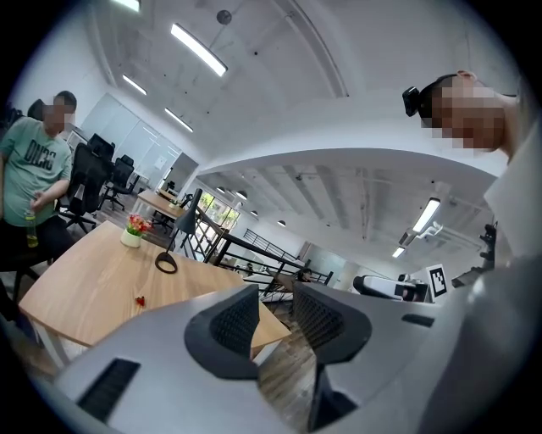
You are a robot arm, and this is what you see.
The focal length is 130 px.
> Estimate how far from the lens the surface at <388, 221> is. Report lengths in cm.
319.5 centimetres
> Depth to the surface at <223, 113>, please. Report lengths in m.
3.026 metres
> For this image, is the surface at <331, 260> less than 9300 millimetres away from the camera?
yes
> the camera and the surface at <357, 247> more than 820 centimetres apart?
no
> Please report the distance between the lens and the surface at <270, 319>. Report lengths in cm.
73.9 centimetres
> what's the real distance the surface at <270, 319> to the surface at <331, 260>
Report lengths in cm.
630.0 centimetres
